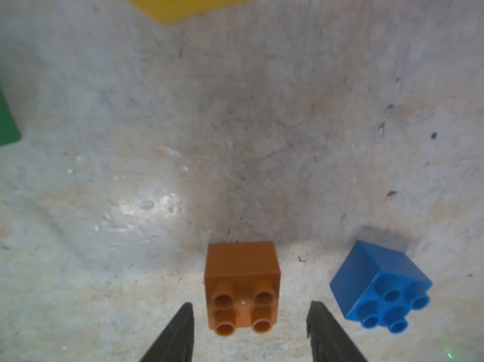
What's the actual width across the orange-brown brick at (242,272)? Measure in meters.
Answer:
0.031 m
